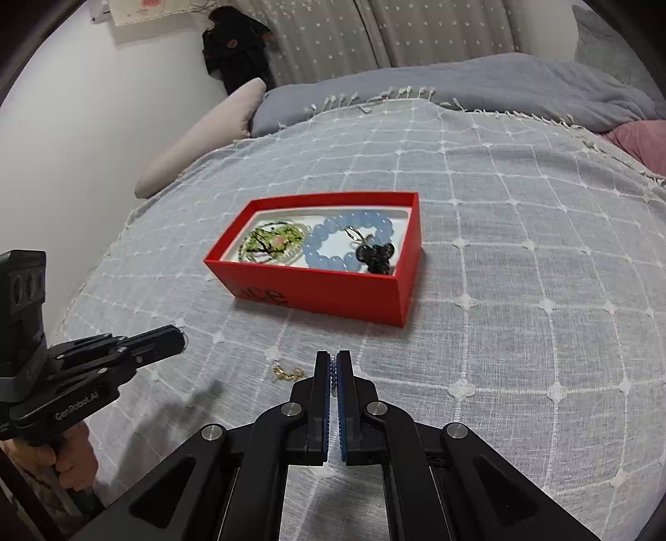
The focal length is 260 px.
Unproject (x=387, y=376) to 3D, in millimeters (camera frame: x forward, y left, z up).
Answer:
(163, -36, -55)

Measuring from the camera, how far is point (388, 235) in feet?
0.617

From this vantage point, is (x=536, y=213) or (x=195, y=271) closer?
(x=536, y=213)

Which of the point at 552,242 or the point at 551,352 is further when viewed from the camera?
the point at 552,242

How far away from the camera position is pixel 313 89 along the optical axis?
0.687 metres

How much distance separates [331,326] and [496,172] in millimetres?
293

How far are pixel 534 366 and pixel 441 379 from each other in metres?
0.069

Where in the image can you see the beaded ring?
[333,370]

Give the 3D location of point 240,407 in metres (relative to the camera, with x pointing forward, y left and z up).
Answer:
(0.180, 0.074, -0.090)

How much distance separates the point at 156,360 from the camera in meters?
0.141

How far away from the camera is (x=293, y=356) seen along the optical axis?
0.197 metres

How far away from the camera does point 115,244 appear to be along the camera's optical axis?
2.025 feet

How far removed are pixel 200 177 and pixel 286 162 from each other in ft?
1.127

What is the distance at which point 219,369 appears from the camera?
0.208 metres

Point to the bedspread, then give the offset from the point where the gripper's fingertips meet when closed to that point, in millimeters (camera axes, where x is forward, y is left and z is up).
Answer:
(520,291), offset (36, -146, 38)

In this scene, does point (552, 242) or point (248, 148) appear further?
point (248, 148)

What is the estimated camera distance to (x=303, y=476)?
0.443 feet

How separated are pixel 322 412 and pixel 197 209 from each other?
0.537 metres

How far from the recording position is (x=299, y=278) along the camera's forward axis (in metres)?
0.179
